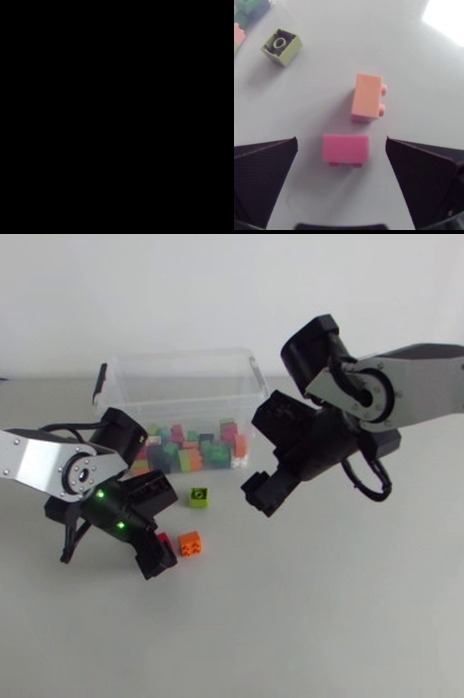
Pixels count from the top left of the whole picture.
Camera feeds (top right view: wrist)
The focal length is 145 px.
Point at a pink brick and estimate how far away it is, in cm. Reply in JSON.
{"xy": [346, 150], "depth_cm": 9.3}
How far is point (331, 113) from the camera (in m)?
0.131
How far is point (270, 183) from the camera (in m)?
0.063
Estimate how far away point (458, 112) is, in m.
0.124
